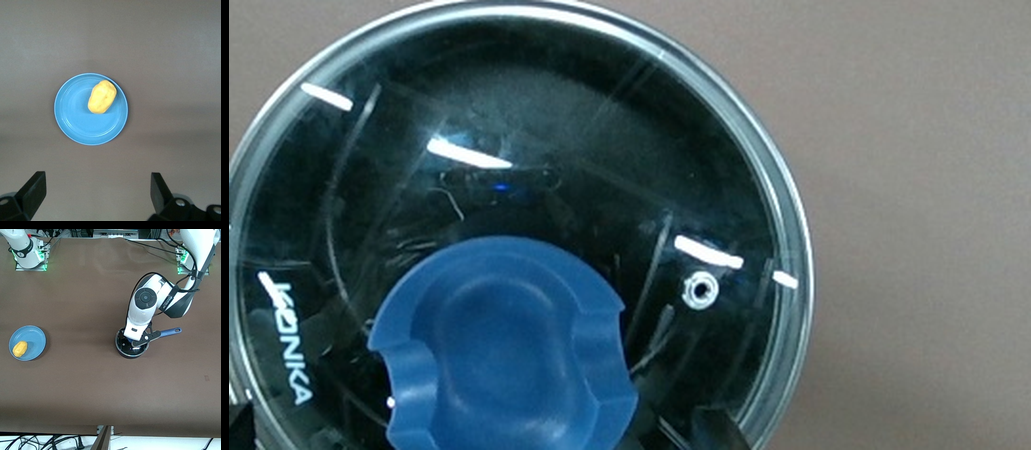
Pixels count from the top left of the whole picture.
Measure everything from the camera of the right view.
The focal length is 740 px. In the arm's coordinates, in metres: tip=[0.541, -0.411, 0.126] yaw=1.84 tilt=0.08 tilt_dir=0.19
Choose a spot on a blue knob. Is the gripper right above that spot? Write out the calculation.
Blue knob: pixel (502, 384)
Where the gripper would land: (477, 406)
Gap right in the picture ≈ 0.006 m
Gap up in the picture ≈ 0.004 m
Picture right, in the arm's axes = (cos(yaw), sin(yaw)) = (cos(1.84), sin(1.84)) = (-0.266, 0.964)
Picture up, in the arm's axes = (-sin(yaw), cos(yaw)) = (-0.964, -0.266)
Move = gap right × picture right + gap up × picture up = 0.006 × (-0.266, 0.964) + 0.004 × (-0.964, -0.266) = (-0.005, 0.005) m
Target = tip + move = (0.541, -0.411) + (-0.005, 0.005) = (0.536, -0.406) m
Length of the move = √((-0.005)² + 0.005²) = 0.007 m
Lined up (within 0.02 m)? 0.007 < 0.02, so yes
